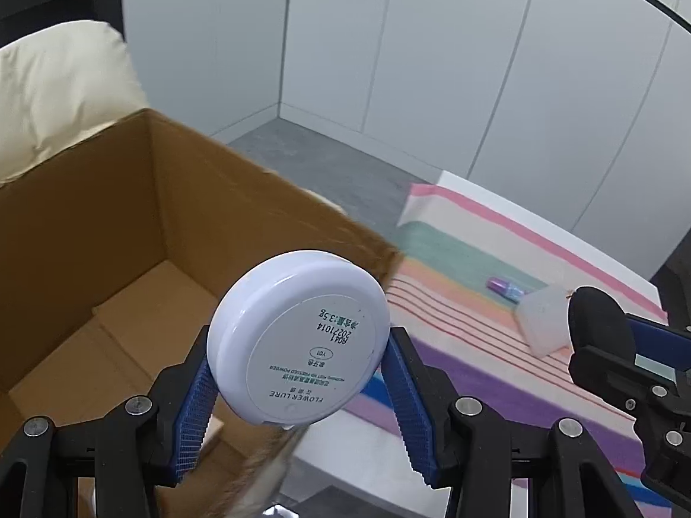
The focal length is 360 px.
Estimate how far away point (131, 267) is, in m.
0.41
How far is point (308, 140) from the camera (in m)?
1.52
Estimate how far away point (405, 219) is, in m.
0.54
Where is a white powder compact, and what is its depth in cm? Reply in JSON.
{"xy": [298, 362], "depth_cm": 9.5}
